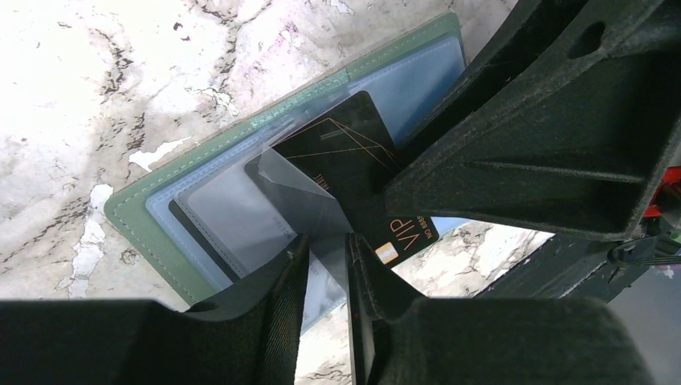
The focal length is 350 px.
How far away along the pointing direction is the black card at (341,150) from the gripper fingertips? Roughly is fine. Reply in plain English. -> Moving straight along its axis, the tool tip reaches the level of the black card at (341,150) after 2 cm.
